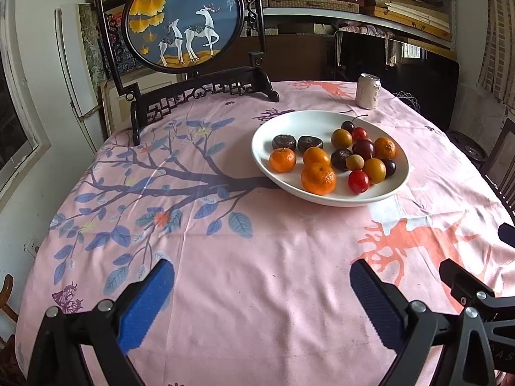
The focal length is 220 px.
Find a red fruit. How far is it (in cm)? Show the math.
Pixel: (358, 181)
Edge pixels: (358, 170), (358, 194)
Span in pixels = 194 - 170 = 24 px
Physical span ≈ 3.1 cm
Distance from the camera = focal length * physical span / span in pixels = 220 * 3.1 / 24 = 28.4 cm
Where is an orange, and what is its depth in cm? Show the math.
Pixel: (317, 177)
Edge pixels: (301, 175), (335, 182)
Span in pixels = sqrt((335 - 301)^2 + (182 - 175)^2) = 35 px
Physical span ≈ 4.5 cm
Distance from the camera = focal length * physical span / span in pixels = 220 * 4.5 / 35 = 28.3 cm
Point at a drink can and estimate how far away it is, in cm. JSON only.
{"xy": [368, 83], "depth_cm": 45.5}
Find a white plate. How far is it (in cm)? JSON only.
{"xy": [319, 124], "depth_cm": 40.6}
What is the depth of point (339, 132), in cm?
33.9
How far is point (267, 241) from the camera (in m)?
0.247
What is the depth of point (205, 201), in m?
0.297
